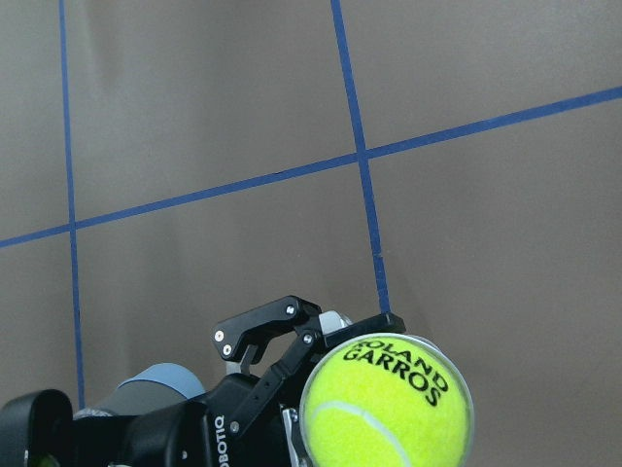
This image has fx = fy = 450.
Input: What is the depth value of the spot at <93, 390>?
Output: The camera is separated from the spot at <93, 390> by 56.0 centimeters.
Input: What is the depth value of the spot at <294, 169>?
Output: The camera is separated from the spot at <294, 169> by 48.4 centimeters.
Input: What is the depth value of the spot at <499, 320>?
Output: The camera is separated from the spot at <499, 320> by 39.7 centimeters.
Input: What is the depth value of the spot at <373, 239>?
Output: The camera is separated from the spot at <373, 239> by 44.5 centimeters.
Input: What is the depth value of the spot at <93, 94>?
Output: The camera is separated from the spot at <93, 94> by 60.5 centimeters.
Input: What is the depth value of the spot at <61, 224>?
Output: The camera is separated from the spot at <61, 224> by 60.6 centimeters.
